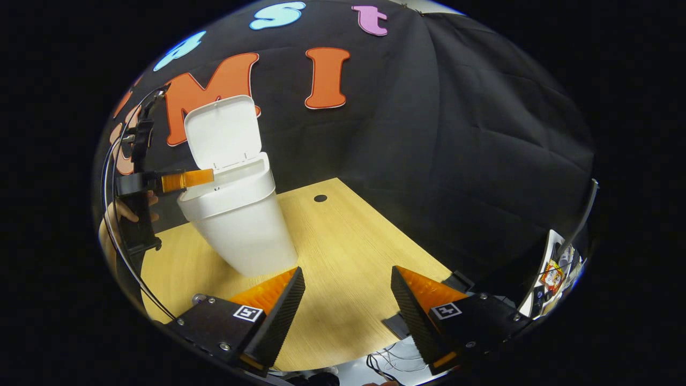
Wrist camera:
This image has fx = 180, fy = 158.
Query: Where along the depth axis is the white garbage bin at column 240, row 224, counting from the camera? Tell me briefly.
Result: Somewhere near 0.278 meters.
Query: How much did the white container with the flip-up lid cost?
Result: Can't tell from the photo
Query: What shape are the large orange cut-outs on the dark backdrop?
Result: They are shaped like capital letters, including an M and an I.
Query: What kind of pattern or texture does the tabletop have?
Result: Light wood grain
